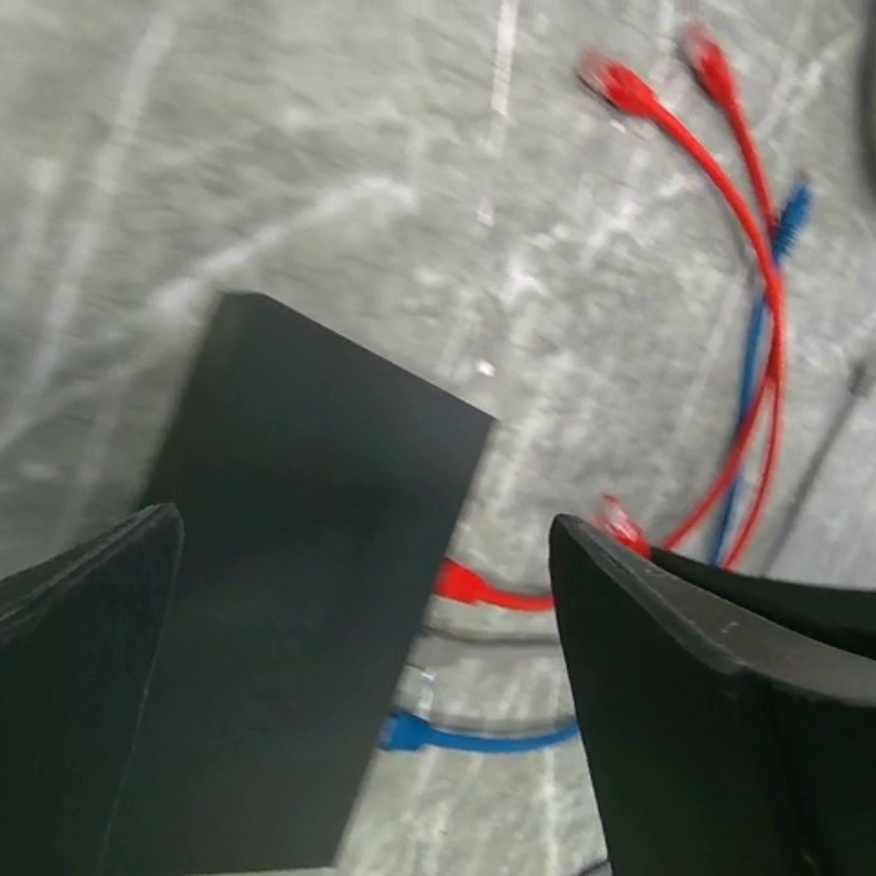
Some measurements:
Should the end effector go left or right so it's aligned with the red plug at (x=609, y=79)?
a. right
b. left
a
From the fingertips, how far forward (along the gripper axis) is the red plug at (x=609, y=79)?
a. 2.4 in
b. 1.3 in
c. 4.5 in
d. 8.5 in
d
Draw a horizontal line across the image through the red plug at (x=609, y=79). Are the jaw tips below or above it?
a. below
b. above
a
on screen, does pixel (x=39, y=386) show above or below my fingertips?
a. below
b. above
b
